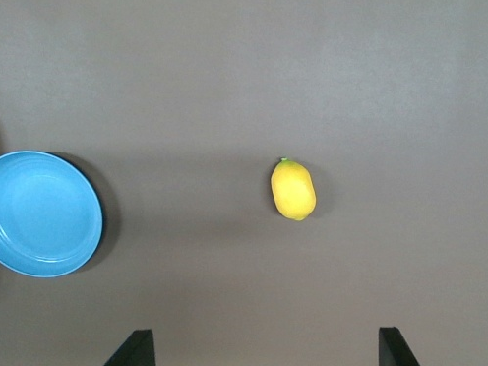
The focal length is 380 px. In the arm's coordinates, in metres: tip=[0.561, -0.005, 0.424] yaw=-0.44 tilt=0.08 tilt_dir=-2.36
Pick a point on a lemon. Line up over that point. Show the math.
Lemon: at (291, 182)
Going straight down, the gripper lands at: (289, 186)
Gap right in the picture ~ 0.003 m
Gap up in the picture ~ 0.005 m
Picture right, in the arm's axes = (cos(yaw), sin(yaw)) = (cos(-0.44), sin(-0.44)) = (0.905, -0.426)
Picture up, in the arm's axes = (-sin(yaw), cos(yaw)) = (0.426, 0.905)
Move = gap right * picture right + gap up * picture up = 0.003 * (0.905, -0.426) + 0.005 * (0.426, 0.905) = (0.005, 0.003) m
New position = tip + move = (0.561, -0.005) + (0.005, 0.003) = (0.566, -0.002) m
Distance to move = sqrt(0.005**2 + 0.003**2) = 0.006 m
Lined up before moving (within 0.02 m)? 0.006 < 0.02, so yes
